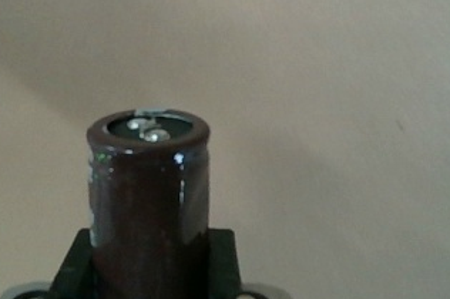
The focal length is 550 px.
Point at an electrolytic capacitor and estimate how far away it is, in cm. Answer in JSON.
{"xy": [147, 256], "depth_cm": 12.6}
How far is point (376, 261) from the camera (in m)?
0.232
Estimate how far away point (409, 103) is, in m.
0.212
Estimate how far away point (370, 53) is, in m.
0.210
